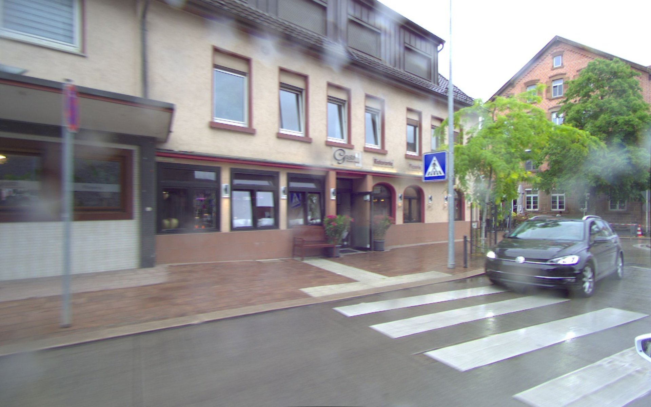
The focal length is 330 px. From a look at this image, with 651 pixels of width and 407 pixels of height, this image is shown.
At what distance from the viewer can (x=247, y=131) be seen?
9.38 metres

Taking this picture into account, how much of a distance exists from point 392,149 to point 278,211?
5971mm

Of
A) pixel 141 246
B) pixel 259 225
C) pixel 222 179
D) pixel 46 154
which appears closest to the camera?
pixel 46 154

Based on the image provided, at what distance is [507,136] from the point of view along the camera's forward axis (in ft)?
34.7

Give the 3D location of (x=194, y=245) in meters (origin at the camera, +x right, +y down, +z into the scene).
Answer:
(-3.30, 0.93, 8.26)

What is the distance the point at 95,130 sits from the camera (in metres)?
6.68

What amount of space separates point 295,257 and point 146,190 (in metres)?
4.49

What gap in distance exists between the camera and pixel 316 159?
11.0m

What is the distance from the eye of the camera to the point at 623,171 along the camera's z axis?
23358 millimetres

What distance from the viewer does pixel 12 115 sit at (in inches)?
233

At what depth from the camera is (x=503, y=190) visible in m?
10.5

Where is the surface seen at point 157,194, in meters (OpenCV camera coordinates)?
(-4.01, -0.26, 7.84)

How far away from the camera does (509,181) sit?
1053 cm

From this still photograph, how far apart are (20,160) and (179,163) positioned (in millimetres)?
7802

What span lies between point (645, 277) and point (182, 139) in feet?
36.9

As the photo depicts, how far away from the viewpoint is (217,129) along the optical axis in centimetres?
883

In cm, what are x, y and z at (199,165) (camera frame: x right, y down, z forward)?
(-326, -99, 847)

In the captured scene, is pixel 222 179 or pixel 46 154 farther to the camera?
pixel 222 179

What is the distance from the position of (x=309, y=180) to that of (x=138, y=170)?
4.94 metres

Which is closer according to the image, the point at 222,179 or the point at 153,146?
the point at 153,146

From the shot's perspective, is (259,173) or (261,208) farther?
(261,208)

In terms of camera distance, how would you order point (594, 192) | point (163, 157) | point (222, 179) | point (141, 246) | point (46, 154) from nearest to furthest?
point (46, 154) < point (141, 246) < point (163, 157) < point (222, 179) < point (594, 192)

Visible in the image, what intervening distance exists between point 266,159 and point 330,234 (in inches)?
115
